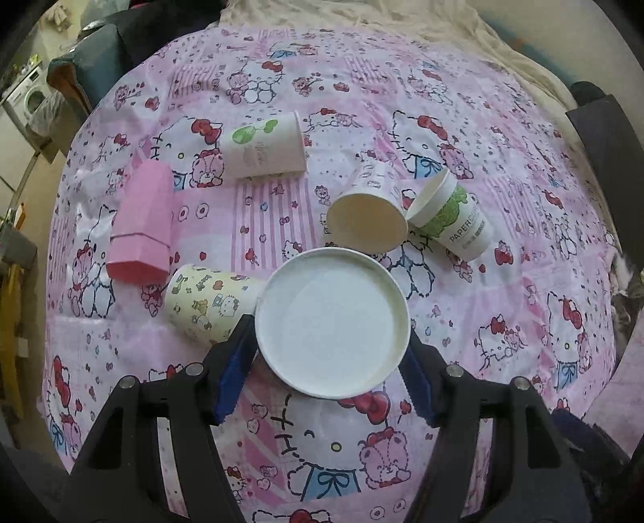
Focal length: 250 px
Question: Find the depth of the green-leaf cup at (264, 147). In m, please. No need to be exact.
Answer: 0.21 meters

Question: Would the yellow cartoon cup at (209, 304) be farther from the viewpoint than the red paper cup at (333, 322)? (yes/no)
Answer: yes

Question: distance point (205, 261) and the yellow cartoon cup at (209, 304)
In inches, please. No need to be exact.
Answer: 3 inches

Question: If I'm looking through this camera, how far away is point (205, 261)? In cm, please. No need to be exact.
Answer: 21 centimeters

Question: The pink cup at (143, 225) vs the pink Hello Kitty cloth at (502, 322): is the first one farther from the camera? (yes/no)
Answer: no

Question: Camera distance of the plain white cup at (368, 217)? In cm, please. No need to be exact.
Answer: 20 centimeters

